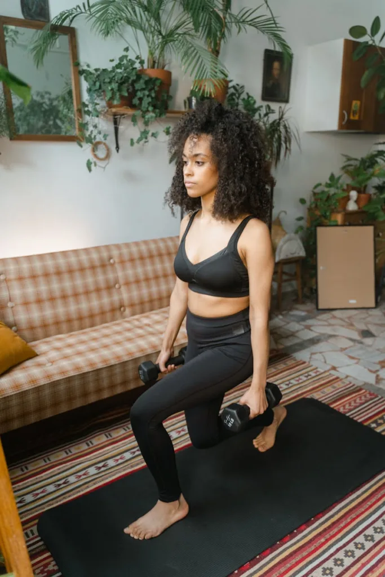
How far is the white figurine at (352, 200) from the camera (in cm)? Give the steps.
Endpoints: (352, 190), (352, 211)
Actual size ≈ 21.9 cm
Size in pixels = 211 - 190 = 21 px
Focal length ≈ 440 px
Distance = focal length × actual size / size in pixels = 440 × 21.9 / 21 = 458.9 cm
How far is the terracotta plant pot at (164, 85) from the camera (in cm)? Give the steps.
Endpoints: (142, 73), (171, 73)
Actual size ≈ 20.0 cm
Size in pixels = 171 - 142 = 29 px
Distance = focal length × actual size / size in pixels = 440 × 20.0 / 29 = 303.4 cm
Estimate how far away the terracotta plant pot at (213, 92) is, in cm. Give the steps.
Endpoints: (194, 82), (226, 97)
Actual size ≈ 26.8 cm
Size in pixels = √((226 - 194)² + (97 - 82)²) = 35 px
Distance = focal length × actual size / size in pixels = 440 × 26.8 / 35 = 336.9 cm
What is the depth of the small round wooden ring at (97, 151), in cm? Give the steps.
Endpoints: (100, 140), (100, 162)
Actual size ≈ 15.1 cm
Size in pixels = 162 - 140 = 22 px
Distance = focal length × actual size / size in pixels = 440 × 15.1 / 22 = 302.0 cm
